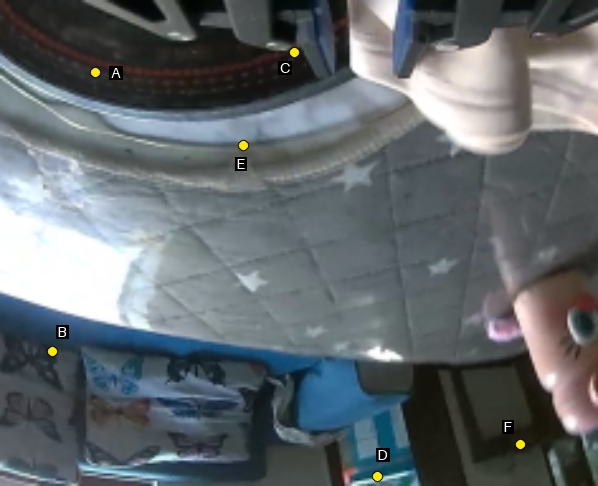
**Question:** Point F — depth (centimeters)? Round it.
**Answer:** 232

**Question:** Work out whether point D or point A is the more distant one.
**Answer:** point D

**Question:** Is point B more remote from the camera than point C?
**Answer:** yes

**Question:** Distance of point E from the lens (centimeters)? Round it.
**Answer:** 20

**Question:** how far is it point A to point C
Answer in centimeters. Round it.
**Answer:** 8

